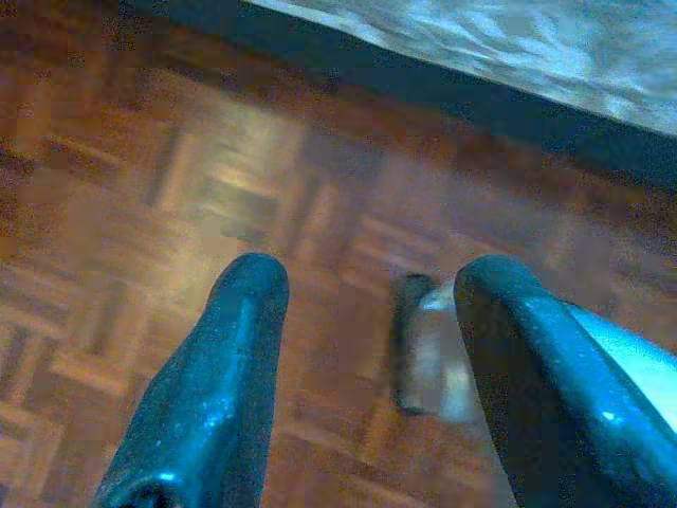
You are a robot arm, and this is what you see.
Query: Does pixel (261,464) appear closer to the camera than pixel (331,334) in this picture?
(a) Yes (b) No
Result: a
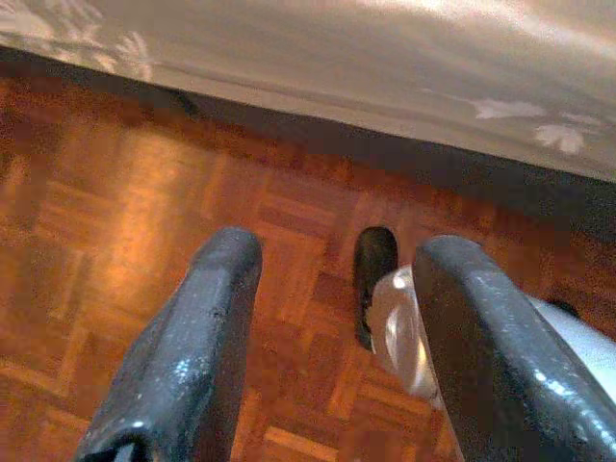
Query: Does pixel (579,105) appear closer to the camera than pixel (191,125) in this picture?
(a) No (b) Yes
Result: b
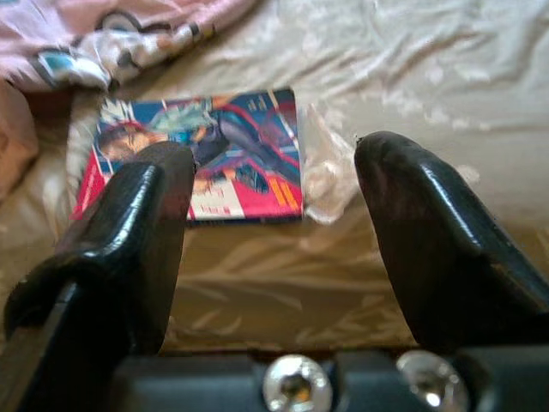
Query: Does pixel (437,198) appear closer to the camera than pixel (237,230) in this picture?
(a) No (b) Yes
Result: b
